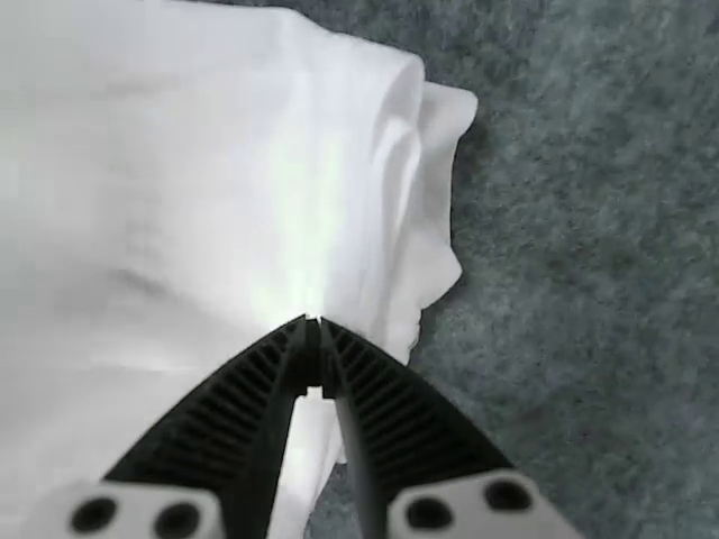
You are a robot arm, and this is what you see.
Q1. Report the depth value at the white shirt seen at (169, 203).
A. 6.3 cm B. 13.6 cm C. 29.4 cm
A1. B

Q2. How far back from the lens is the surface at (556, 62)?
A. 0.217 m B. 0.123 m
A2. B

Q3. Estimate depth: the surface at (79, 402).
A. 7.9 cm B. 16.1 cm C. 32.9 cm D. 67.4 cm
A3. B

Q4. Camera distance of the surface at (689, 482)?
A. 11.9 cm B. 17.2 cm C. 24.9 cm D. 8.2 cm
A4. B

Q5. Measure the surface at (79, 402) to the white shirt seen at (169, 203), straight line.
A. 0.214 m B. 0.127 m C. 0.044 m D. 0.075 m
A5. D

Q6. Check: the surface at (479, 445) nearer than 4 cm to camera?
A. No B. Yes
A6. A

